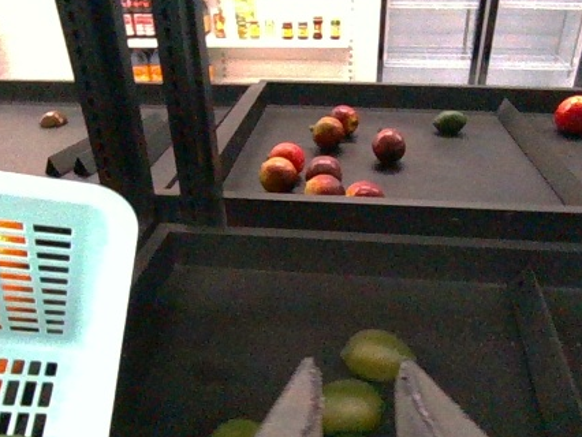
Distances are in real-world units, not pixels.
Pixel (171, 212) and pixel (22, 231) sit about 64.7 cm from each other.
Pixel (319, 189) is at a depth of 104.0 cm.
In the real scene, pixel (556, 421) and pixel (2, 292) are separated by 58.8 cm, point to point.
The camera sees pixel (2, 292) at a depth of 42.9 cm.
